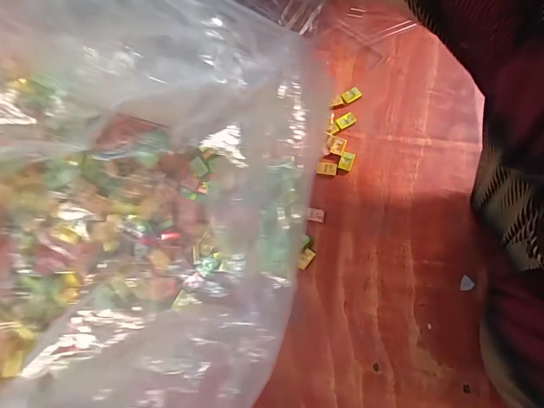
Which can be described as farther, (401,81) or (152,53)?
(401,81)

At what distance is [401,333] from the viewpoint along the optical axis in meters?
0.380

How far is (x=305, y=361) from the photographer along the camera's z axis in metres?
0.378

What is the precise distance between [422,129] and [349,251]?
20.4 centimetres

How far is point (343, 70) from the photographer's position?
1.553 feet

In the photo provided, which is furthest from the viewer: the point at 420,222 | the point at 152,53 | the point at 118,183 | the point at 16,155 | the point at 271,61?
the point at 420,222

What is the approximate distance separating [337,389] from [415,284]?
0.510ft

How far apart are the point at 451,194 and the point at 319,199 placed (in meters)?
0.174

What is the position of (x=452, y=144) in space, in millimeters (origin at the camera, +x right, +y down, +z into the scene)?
(248, -82, 441)

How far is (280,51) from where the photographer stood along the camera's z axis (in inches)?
12.56

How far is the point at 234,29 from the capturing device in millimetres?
281

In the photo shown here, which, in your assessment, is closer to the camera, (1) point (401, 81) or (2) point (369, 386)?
(2) point (369, 386)

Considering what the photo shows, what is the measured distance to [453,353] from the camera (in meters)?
0.374

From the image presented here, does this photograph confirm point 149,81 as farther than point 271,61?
No

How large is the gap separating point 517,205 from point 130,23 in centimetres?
36.1

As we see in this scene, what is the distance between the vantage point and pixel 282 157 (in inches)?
16.36

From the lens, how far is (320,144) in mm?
432

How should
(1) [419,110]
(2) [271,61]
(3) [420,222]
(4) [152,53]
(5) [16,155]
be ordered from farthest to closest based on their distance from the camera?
(1) [419,110], (3) [420,222], (2) [271,61], (4) [152,53], (5) [16,155]

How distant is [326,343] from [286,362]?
52 mm

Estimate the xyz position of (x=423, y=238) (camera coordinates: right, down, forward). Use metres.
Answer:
(0.193, 0.044, 0.408)

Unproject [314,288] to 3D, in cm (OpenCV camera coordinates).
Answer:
(5.3, 10.4, 39.7)

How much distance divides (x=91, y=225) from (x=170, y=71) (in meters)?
0.188

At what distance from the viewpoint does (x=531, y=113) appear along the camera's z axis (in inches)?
9.22
